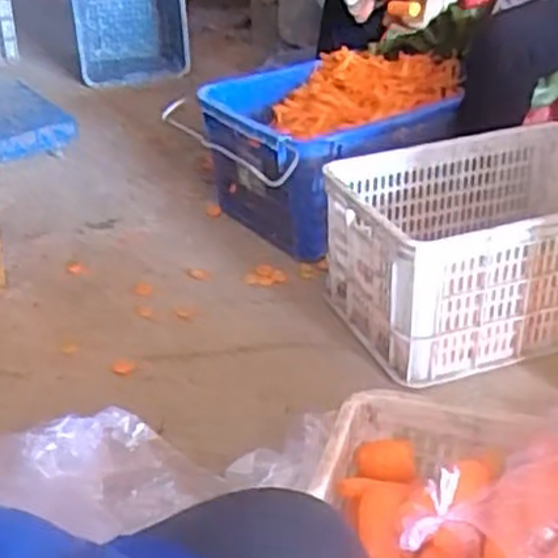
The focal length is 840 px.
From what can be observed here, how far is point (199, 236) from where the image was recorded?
6.043 ft

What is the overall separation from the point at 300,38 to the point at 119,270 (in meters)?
1.125

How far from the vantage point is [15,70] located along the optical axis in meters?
2.747

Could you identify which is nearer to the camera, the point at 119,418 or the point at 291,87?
the point at 119,418

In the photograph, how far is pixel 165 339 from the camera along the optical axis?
1.520 meters

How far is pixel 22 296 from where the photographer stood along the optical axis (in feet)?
5.376

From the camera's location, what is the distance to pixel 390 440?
0.941m

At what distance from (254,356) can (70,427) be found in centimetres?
51.8

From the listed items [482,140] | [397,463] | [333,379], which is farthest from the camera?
[482,140]

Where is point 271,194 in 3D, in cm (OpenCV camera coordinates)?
(-1.6, -16.6, 164.3)

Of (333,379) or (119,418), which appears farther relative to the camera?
(333,379)

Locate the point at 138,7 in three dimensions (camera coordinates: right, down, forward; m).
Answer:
(-0.454, -0.874, 2.660)

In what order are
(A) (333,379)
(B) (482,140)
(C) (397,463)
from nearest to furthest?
(C) (397,463) → (A) (333,379) → (B) (482,140)

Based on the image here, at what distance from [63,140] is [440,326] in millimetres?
1229

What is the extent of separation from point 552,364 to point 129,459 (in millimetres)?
818

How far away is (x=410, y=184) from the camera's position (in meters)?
1.556

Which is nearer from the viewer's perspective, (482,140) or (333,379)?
(333,379)

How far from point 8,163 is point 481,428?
1586mm

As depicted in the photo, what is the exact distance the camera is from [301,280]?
1.688 meters

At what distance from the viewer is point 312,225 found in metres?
1.671

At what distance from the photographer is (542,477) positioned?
70.1 cm

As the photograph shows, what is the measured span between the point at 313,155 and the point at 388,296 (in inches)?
12.59

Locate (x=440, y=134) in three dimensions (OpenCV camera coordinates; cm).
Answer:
(30.7, -27.7, 161.6)
